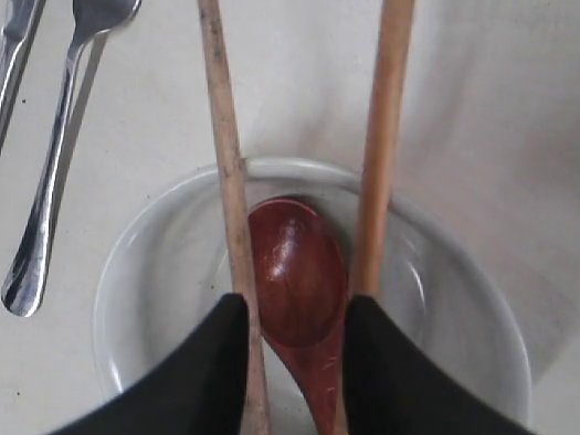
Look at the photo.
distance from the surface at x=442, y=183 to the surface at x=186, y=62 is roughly 0.100m
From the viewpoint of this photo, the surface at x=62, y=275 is 0.243m away.
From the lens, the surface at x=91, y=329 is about 0.247m away.
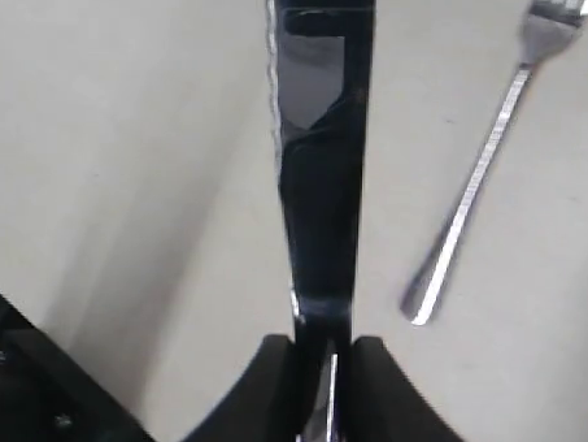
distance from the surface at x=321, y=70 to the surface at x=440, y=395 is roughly 0.244m
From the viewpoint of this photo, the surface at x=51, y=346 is 0.436m away.
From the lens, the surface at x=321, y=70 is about 0.088m away.
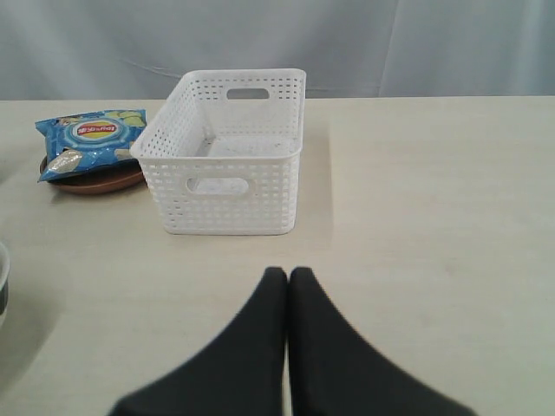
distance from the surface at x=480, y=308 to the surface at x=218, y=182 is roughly 0.283m
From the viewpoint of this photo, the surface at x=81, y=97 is 1.002m away.
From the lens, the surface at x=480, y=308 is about 0.324m away.
